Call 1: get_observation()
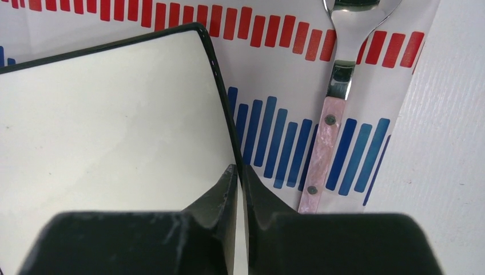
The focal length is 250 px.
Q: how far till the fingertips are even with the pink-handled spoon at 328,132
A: about 2.2 cm
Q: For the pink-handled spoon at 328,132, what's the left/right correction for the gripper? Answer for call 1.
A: right by 5.6 cm
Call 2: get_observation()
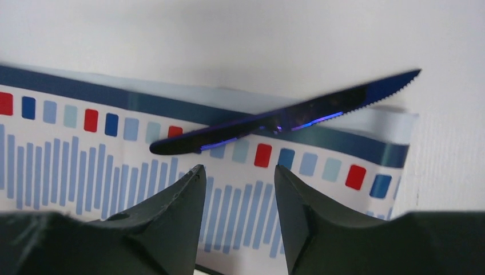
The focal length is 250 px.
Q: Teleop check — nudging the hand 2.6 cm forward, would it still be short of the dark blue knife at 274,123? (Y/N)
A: Y
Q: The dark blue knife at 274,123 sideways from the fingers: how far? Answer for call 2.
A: right by 2.7 cm
